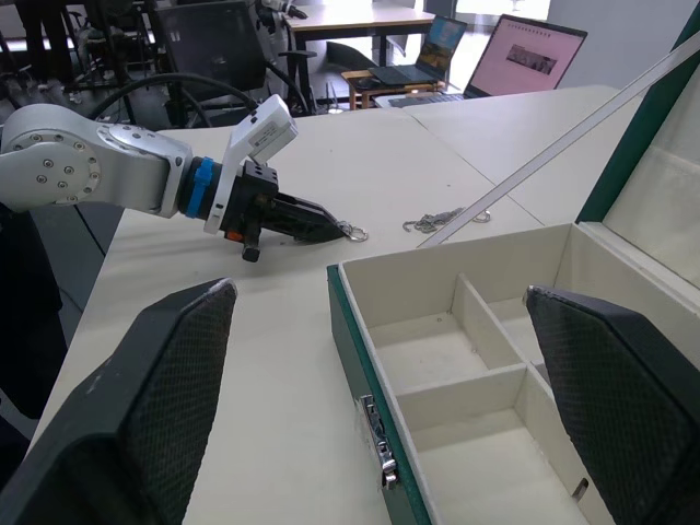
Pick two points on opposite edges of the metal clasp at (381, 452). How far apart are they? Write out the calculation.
Physical span: about 3.7 cm
Edge pixels: (365, 396), (392, 487)
Span in pixels = sqrt((392 - 365)^2 + (487 - 396)^2) = 95 px
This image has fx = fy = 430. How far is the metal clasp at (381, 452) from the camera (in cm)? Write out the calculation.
Distance = focal length * physical span / span in pixels = 430 * 3.7 / 95 = 16.7 cm
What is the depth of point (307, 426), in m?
0.235
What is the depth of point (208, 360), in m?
0.083
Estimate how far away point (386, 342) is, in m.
0.281
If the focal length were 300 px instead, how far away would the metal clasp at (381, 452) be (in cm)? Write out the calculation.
Distance = focal length * physical span / span in pixels = 300 * 3.7 / 95 = 11.7 cm
